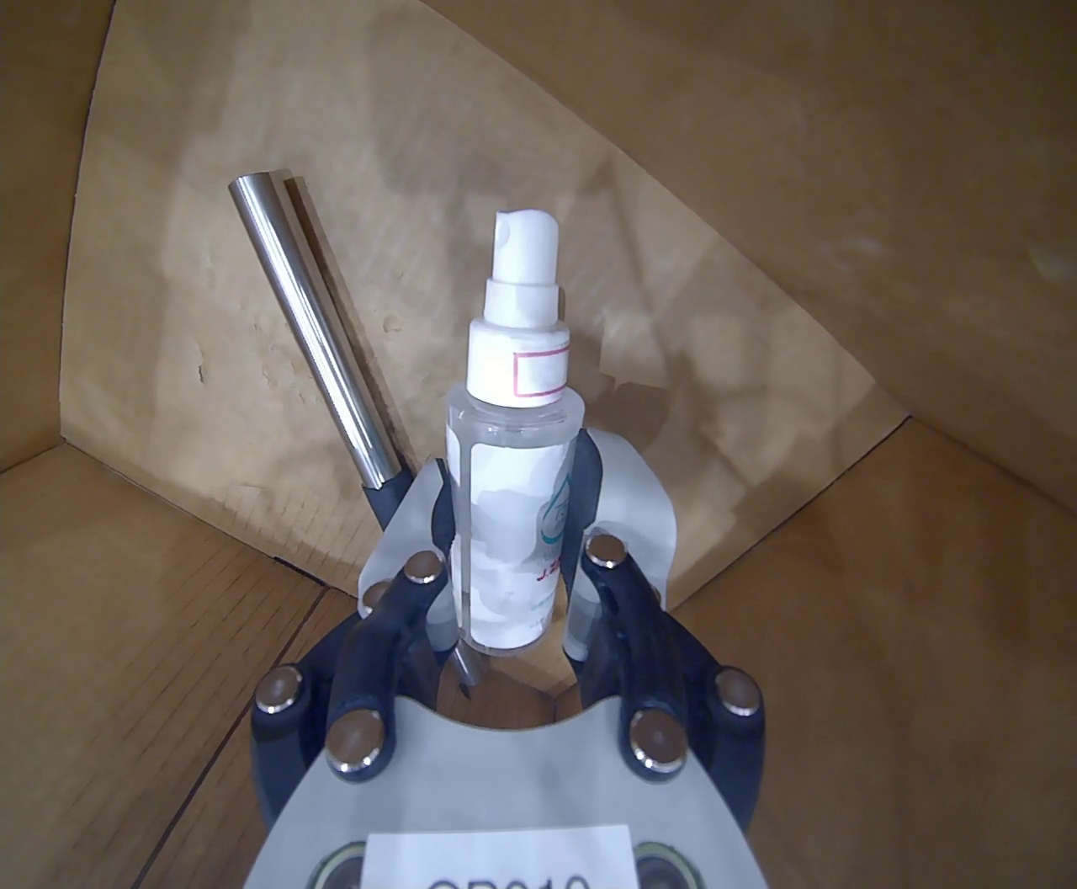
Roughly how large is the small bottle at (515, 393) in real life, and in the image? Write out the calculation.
True size: about 12.2 cm
Edge pixels: (515, 211), (515, 652)
Apparent size = 652 - 211 = 441 px
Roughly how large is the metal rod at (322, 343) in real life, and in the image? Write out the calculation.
True size: about 10.9 cm
Edge pixels: (251, 173), (382, 486)
Apparent size = sqrt((382 - 251)^2 + (486 - 173)^2) = 339 px
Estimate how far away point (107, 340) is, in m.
0.151
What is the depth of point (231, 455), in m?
0.173
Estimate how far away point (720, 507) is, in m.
0.166
